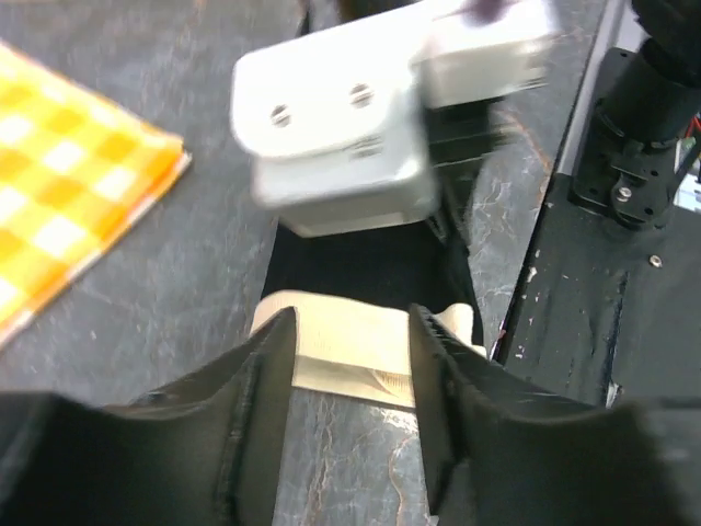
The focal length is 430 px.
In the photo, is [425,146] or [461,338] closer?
[425,146]

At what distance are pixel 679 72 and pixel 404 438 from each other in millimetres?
298

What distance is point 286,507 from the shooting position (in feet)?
0.70

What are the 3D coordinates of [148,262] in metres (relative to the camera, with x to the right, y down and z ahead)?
(-0.134, -0.001, 0.275)

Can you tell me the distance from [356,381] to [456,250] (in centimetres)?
9.3

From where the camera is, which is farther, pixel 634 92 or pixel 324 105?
pixel 634 92

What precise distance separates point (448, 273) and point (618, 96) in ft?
0.71

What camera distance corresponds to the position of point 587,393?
9.71 inches

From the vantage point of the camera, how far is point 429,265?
0.25m

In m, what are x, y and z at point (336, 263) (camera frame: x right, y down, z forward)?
(-0.012, -0.001, 0.262)

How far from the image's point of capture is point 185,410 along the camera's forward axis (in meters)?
0.07

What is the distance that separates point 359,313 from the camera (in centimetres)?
23.8

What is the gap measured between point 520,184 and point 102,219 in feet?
0.97

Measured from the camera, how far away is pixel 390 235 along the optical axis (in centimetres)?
26.4

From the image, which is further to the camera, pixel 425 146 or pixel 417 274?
pixel 417 274

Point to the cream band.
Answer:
(351, 353)

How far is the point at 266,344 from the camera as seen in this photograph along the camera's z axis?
0.353 ft

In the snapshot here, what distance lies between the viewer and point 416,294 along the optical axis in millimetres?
249
